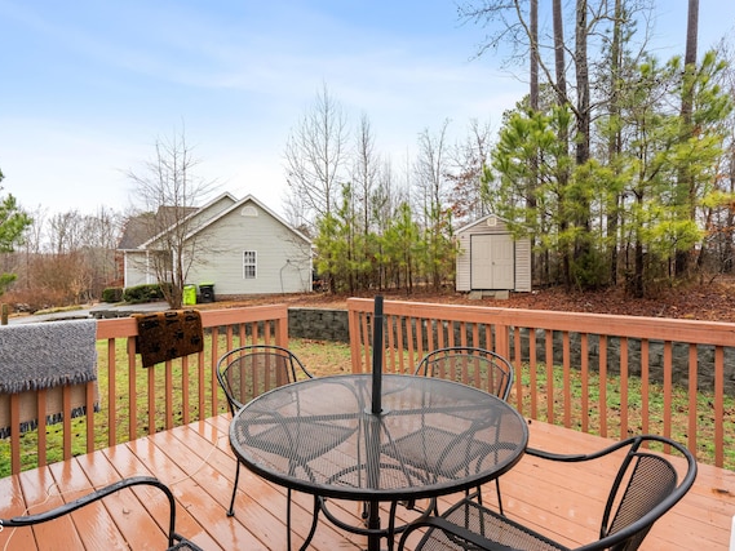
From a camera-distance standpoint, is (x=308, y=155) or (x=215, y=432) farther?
(x=308, y=155)

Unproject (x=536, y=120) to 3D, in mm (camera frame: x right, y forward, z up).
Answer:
(3218, 7326, 2943)

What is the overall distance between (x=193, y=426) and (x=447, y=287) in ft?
32.0

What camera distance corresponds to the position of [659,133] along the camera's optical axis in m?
6.56

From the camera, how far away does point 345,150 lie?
12554 mm

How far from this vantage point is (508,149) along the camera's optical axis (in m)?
7.76

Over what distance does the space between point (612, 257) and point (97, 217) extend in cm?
2149

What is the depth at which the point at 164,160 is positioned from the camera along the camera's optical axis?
11593 mm

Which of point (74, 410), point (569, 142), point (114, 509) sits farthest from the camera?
point (569, 142)

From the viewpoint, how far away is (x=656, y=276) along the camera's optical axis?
7.12 meters

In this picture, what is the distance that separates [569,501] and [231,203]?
629 inches

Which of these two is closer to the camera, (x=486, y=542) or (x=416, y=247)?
(x=486, y=542)

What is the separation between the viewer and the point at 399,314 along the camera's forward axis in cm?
324

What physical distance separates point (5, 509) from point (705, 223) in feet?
34.2

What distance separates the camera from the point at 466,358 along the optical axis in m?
2.32

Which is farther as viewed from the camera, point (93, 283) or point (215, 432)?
point (93, 283)

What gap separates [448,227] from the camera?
10825 mm

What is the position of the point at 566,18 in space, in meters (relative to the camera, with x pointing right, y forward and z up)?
(4.42, 8.54, 5.70)

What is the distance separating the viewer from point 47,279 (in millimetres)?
15034

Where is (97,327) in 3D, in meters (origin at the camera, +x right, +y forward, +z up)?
(-1.59, 2.32, -0.30)

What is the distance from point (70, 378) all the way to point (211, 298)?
13058 millimetres

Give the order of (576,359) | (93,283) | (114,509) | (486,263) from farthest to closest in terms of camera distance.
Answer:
(93,283) > (486,263) > (576,359) > (114,509)

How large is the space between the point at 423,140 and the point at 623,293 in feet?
28.2
